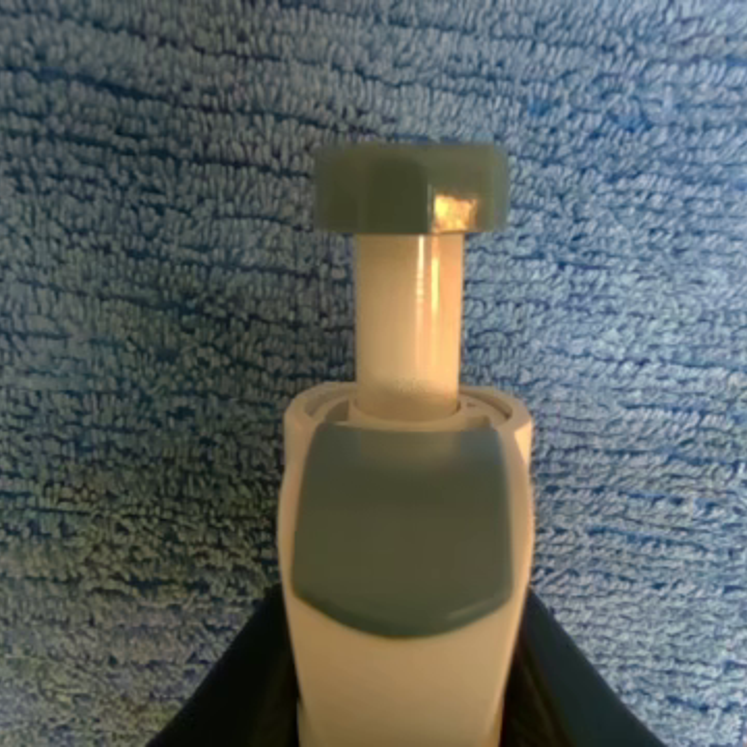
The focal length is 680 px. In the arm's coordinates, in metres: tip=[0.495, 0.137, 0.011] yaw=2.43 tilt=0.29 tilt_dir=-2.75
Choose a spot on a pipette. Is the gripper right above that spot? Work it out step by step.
Pipette: pixel (405, 561)
Going straight down, the gripper lands at: (374, 569)
Offset right in the image ≈ 0.000 m
Offset up in the image ≈ 0.023 m
Image right, in the arm's axes = (cos(yaw), sin(yaw)) = (cos(2.43), sin(2.43)) = (-0.757, 0.653)
Image up, in the arm's axes = (-sin(yaw), cos(yaw)) = (-0.653, -0.757)
Move = offset right × image right + offset up × image up = 0.000 × (-0.757, 0.653) + 0.023 × (-0.653, -0.757) = (-0.015, -0.017) m
Goal = tip + move = (0.495, 0.137) + (-0.015, -0.017) = (0.480, 0.120) m
Distance to move = √((-0.015)² + (-0.017)²) = 0.023 m
Lined up (within 0.02 m)? 0.023 ≥ 0.02, so no
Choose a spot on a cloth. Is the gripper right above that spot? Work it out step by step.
Cloth: pixel (3, 374)
Going straight down, the gripper lands at: (374, 569)
Offset right in the image ≈ -0.056 m
Offset up in the image ≈ 0.033 m
Image right, in the arm's axes = (cos(yaw), sin(yaw)) = (cos(2.43), sin(2.43)) = (-0.757, 0.653)
Image up, in the arm's axes = (-sin(yaw), cos(yaw)) = (-0.653, -0.757)
Move = offset right × image right + offset up × image up = -0.056 × (-0.757, 0.653) + 0.033 × (-0.653, -0.757) = (0.021, -0.062) m
Goal = tip + move = (0.495, 0.137) + (0.021, -0.062) = (0.516, 0.075) m
Distance to move = √(0.021² + (-0.062)²) = 0.065 m
Lined up (within 0.02 m)? 0.065 ≥ 0.02, so no
